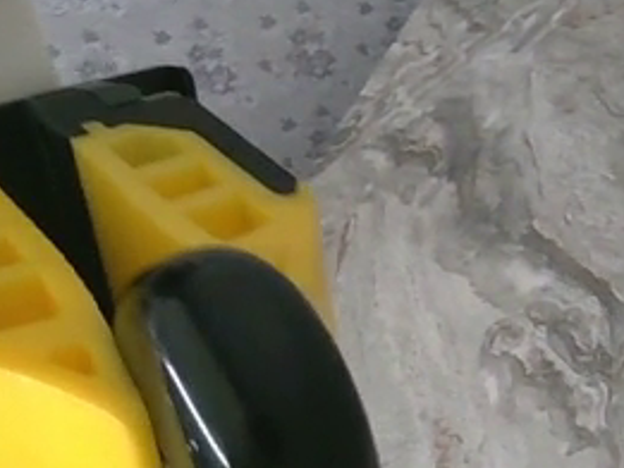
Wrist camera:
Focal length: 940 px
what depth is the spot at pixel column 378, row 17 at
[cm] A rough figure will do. 81
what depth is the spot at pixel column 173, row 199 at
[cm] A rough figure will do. 15
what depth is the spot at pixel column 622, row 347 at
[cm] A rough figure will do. 42
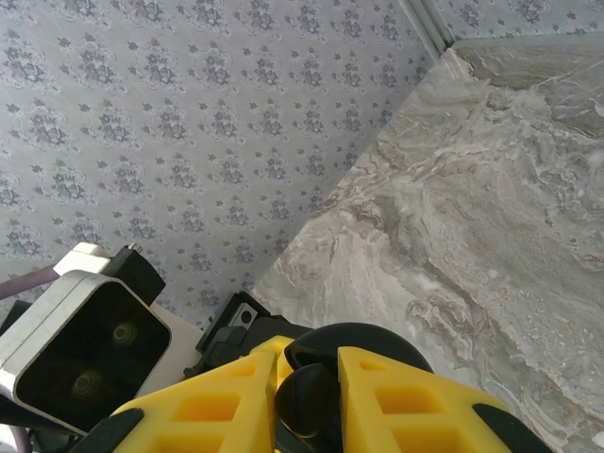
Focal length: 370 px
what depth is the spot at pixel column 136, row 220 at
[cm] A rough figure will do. 63
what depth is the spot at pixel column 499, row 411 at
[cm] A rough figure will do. 6
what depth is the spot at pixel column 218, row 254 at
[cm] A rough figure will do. 73
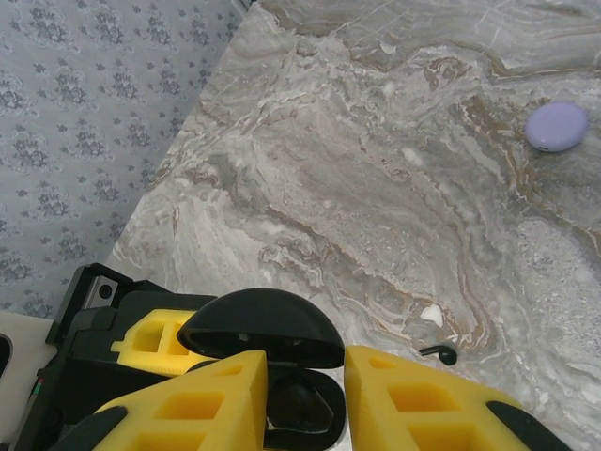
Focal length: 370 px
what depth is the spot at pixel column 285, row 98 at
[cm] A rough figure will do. 56
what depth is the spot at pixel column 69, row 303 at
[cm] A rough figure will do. 15
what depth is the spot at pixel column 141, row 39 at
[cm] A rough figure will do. 63
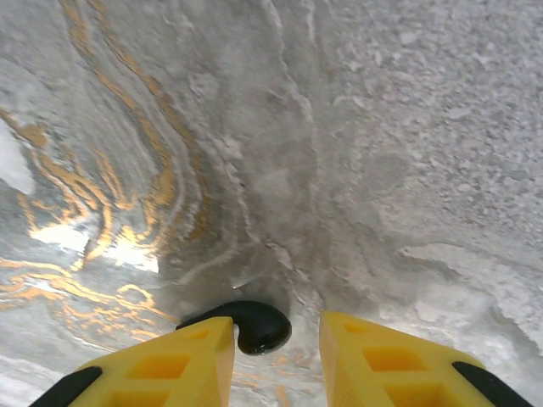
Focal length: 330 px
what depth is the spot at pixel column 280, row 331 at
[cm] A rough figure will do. 9
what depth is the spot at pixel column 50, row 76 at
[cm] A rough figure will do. 7
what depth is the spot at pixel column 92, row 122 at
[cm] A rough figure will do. 8
